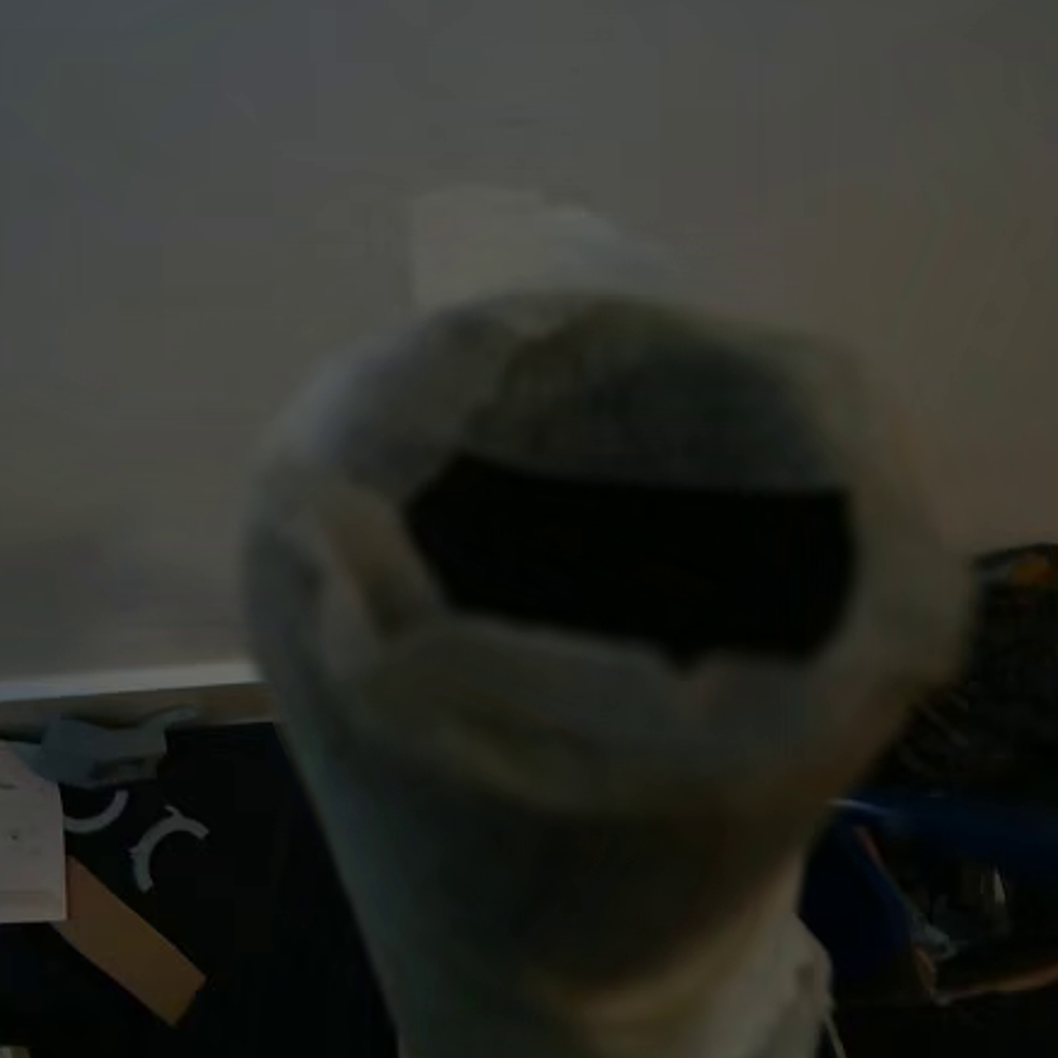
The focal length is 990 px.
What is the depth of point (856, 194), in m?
0.45
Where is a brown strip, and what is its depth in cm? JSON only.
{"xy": [126, 950], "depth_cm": 74.4}
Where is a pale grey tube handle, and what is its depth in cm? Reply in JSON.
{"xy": [595, 660], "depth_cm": 11.0}
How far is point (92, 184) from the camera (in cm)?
37.3
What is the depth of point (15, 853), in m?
0.74
